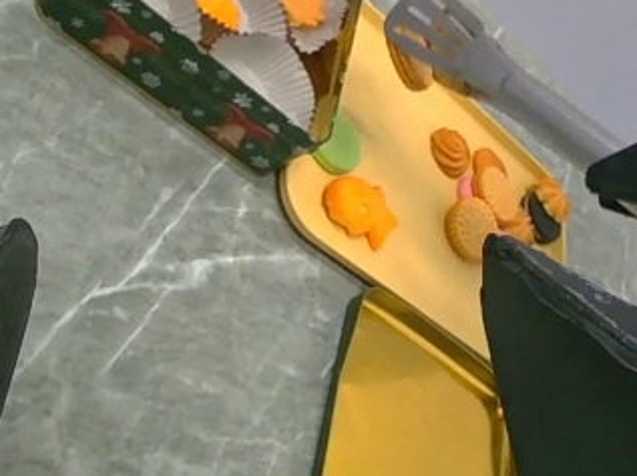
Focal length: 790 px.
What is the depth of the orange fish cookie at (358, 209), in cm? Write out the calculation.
Actual size ≈ 3.6 cm
Edges: (344, 229), (375, 186)
Size in the image = √((375 - 344)² + (229 - 186)²) = 53 px
Distance = focal length · actual size / size in the image = 790 · 3.6 / 53 = 53.7 cm
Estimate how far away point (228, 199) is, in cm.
45.2
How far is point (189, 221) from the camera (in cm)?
42.7
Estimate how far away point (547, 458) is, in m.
0.111
